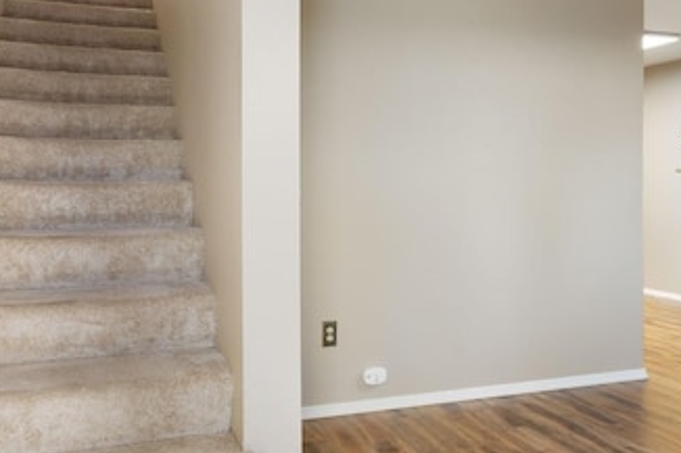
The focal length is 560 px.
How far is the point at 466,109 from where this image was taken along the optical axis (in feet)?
10.2

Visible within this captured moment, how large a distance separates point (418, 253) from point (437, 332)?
431mm

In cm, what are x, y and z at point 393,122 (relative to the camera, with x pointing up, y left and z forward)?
(56, -26, 293)

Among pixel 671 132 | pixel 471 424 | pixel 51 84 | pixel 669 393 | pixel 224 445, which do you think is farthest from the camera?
pixel 671 132

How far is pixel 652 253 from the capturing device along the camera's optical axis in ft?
19.7

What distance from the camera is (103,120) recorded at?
234 cm

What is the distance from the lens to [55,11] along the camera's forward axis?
295 centimetres

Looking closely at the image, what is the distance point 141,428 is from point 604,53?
322 cm

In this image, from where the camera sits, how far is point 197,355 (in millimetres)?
1727

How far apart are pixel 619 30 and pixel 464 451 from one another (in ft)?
8.38

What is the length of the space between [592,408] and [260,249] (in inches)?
91.6

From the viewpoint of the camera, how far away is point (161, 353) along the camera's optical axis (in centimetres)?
174

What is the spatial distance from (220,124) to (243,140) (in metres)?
0.27

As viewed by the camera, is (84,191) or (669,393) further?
(669,393)

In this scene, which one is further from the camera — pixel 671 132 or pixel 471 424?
pixel 671 132

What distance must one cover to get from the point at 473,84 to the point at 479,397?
1.68m

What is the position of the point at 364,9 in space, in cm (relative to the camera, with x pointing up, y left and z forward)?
(112, -11, 281)

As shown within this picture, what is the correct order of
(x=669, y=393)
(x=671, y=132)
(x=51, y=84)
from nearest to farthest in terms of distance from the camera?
(x=51, y=84) < (x=669, y=393) < (x=671, y=132)

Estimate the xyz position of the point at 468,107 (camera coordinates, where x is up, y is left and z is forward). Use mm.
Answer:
(663, -681, 3108)

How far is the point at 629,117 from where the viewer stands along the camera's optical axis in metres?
3.53

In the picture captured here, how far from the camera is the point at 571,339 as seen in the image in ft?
11.3

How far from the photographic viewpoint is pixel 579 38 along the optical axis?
11.0 feet

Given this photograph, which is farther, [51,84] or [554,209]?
[554,209]
